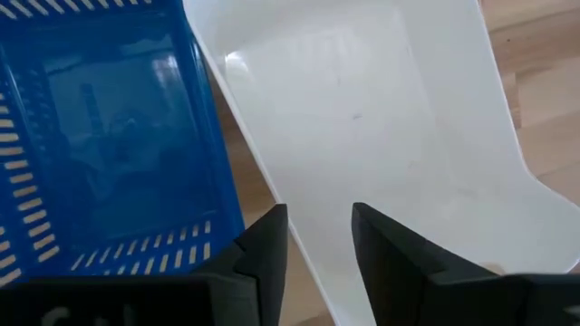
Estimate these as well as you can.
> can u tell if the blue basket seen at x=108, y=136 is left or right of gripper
To center on the blue basket seen at x=108, y=136, the arm must translate left.
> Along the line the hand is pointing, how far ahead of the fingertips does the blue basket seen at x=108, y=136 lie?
The forward distance from the fingertips along the approach axis to the blue basket seen at x=108, y=136 is 6.6 centimeters.
